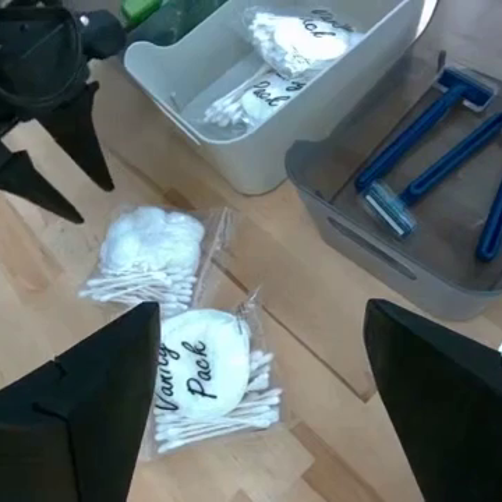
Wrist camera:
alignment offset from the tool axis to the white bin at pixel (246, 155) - 0.000m to the left, 0.008m up
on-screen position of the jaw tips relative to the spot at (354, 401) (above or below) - above
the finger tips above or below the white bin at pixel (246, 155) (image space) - below
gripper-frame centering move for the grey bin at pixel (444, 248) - 0.128m to the right, 0.048m down
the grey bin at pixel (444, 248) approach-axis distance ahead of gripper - 0.180m
